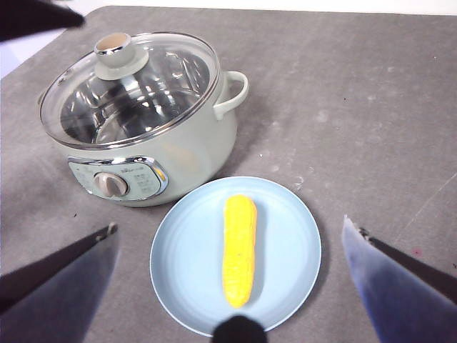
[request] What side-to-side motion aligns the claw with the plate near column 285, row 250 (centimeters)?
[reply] right: 6.1 centimetres
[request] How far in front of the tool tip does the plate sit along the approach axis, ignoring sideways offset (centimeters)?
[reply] 20.3 centimetres
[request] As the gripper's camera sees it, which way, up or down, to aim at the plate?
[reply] down
